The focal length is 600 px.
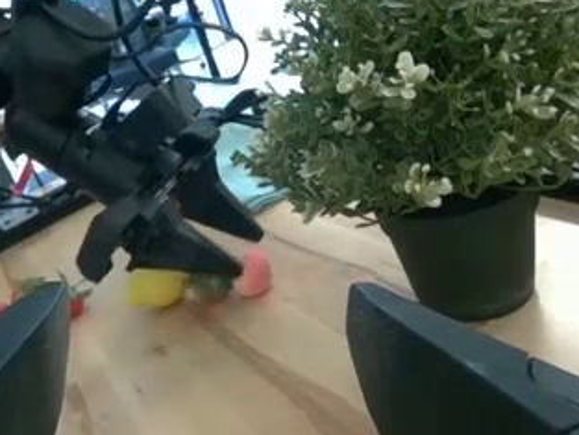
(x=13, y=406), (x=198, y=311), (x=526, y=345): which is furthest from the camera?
(x=198, y=311)

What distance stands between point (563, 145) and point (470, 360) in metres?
0.237

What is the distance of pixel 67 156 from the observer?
42.1cm

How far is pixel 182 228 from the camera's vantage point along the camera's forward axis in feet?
1.369

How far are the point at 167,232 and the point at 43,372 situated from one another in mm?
336

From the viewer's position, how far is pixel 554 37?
0.280m

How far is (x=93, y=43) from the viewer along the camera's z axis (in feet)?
1.255

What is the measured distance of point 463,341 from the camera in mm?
87

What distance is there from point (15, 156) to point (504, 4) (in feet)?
1.124

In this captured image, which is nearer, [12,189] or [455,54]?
[455,54]

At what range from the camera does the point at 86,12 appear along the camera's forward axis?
0.393 metres

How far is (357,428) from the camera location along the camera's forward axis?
1.039ft

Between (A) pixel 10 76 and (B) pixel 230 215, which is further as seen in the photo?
(B) pixel 230 215

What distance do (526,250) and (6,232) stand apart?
0.583 meters

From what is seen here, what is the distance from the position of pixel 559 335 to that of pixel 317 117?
0.170 m

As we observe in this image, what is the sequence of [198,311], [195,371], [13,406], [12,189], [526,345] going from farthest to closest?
1. [12,189]
2. [198,311]
3. [195,371]
4. [526,345]
5. [13,406]

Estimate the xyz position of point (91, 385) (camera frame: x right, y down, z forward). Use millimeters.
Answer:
(-139, 119, 407)

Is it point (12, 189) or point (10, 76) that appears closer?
point (10, 76)

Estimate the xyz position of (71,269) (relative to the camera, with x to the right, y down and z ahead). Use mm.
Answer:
(-222, 53, 585)

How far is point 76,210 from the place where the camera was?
0.733m

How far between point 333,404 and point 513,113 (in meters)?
0.171

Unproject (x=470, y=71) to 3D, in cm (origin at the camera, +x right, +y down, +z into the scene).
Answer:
(7.8, -6.5, 28.6)

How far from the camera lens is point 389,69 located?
0.290 meters
